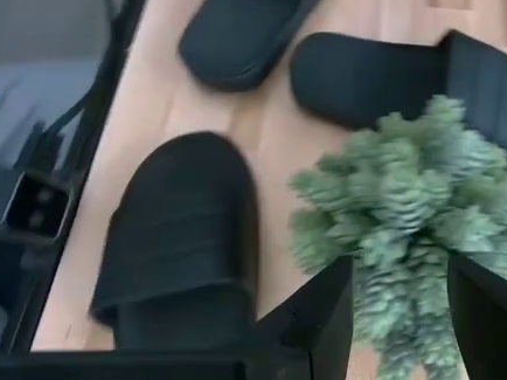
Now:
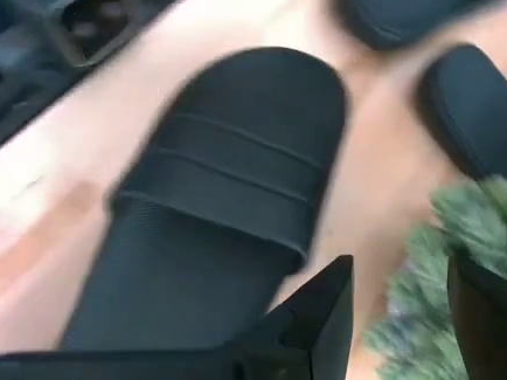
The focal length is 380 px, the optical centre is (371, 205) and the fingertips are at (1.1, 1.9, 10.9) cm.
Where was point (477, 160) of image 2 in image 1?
[362, 120]
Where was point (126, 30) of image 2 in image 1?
[71, 198]
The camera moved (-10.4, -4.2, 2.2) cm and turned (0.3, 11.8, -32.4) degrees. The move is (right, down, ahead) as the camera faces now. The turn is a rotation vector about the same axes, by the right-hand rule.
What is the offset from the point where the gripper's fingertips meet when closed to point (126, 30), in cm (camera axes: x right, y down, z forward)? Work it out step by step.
Match in image 1: (71, 198)
Lens distortion: small
Without the rotation = (71, 198) rotated by (-0.3, -11.8, 32.4) degrees = (-12, -19)
Disparity in x = -12 - 126 = -138 px
Pixels from centre = -12 - 371 = -383 px
Depth = (focal length · move right - pixels from centre · move ahead) / disparity = (380 · (-10.4) - (-383) · 2.2) / (-138) = (-3952 - (-842.6)) / (-138) = -3109.4 / (-138) = 22.5 cm
Right of the camera ≈ -14.7 cm
Down from the camera ≈ -10.5 cm
From the fingertips = (right, down, depth) - fingertips = (-14.7, -10.5, 22.5) - (1.1, 1.9, 10.9) = (-15.8, -12.4, 11.6) cm
Between the fingers? no
